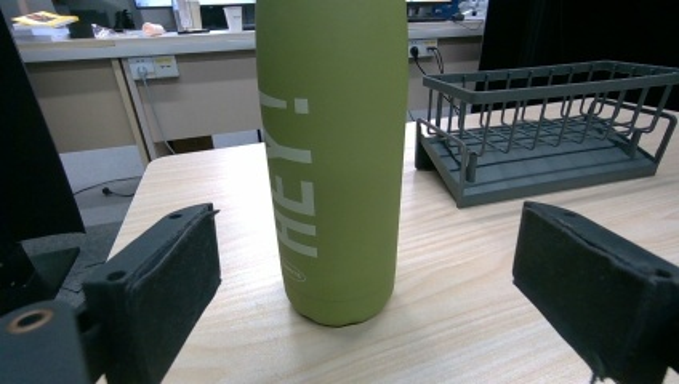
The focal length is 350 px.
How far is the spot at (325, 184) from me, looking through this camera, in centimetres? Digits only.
15.6
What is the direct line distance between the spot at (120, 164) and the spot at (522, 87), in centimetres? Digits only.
225.7
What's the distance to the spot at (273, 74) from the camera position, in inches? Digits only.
5.5
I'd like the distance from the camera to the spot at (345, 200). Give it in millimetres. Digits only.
161
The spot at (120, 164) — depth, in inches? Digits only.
84.0
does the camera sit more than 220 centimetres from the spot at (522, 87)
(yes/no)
No.
